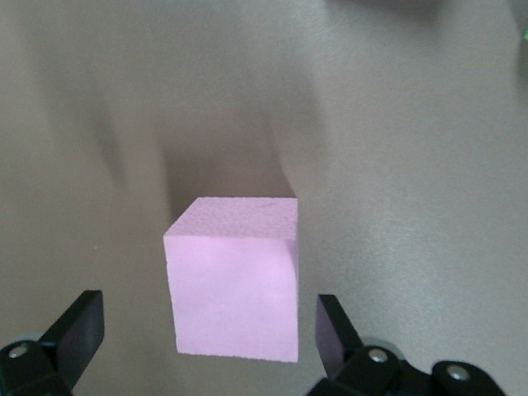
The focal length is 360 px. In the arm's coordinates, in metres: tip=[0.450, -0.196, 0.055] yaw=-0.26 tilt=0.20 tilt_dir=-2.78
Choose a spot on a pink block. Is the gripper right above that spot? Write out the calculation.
Pink block: pixel (232, 292)
Going straight down, the gripper lands at: (212, 307)
Gap right in the image ≈ 0.010 m
Gap up in the image ≈ 0.008 m
Image right, in the arm's axes = (cos(yaw), sin(yaw)) = (cos(-0.26), sin(-0.26)) = (0.966, -0.257)
Image up, in the arm's axes = (-sin(yaw), cos(yaw)) = (0.257, 0.966)
Move = gap right * image right + gap up * image up = 0.010 * (0.966, -0.257) + 0.008 * (0.257, 0.966) = (0.012, 0.005) m
Target = tip + move = (0.450, -0.196) + (0.012, 0.005) = (0.462, -0.191) m
Distance to move = sqrt(0.012^2 + 0.005^2) = 0.013 m
Lined up (within 0.02 m)? 0.013 < 0.02, so yes
